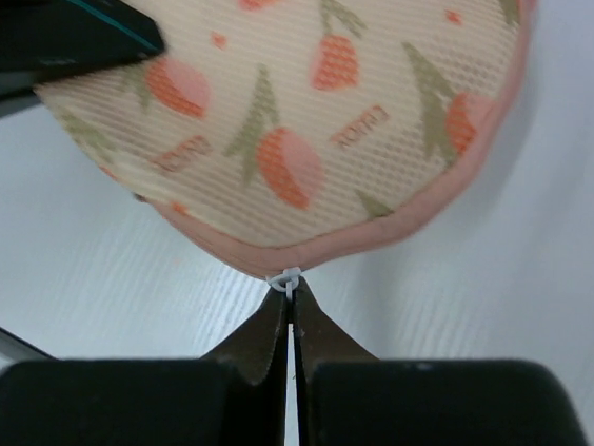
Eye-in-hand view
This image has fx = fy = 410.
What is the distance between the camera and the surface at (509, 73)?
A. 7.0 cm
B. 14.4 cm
B

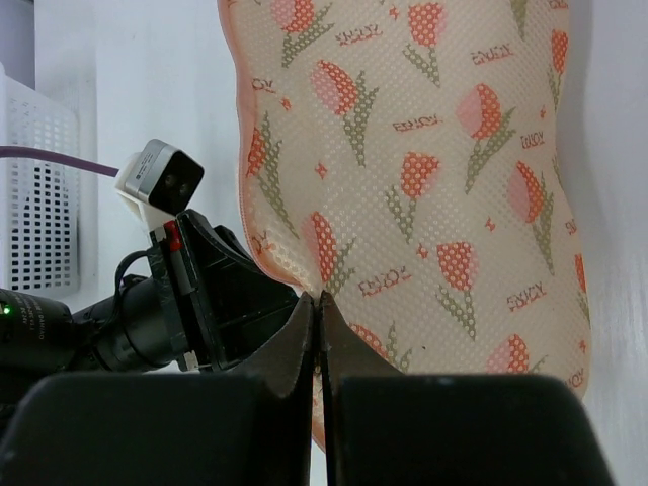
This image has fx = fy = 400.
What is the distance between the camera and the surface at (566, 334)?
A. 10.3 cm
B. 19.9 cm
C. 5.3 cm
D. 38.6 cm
B

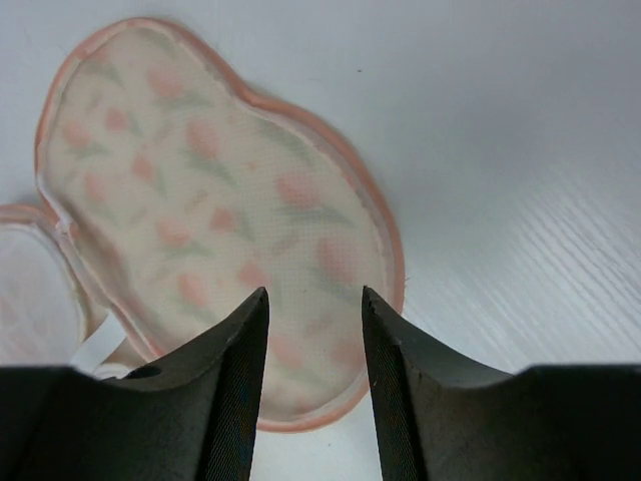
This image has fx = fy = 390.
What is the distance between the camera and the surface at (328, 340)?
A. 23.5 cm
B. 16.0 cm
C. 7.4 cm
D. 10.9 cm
A

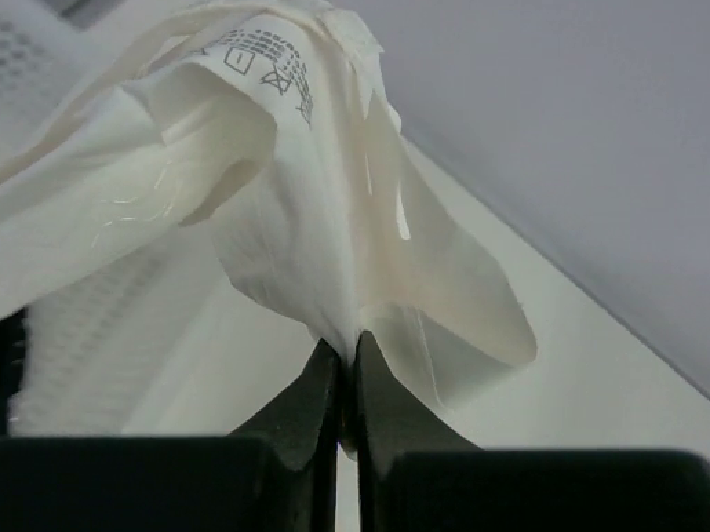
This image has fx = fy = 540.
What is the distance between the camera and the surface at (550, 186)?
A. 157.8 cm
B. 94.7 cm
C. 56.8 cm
C

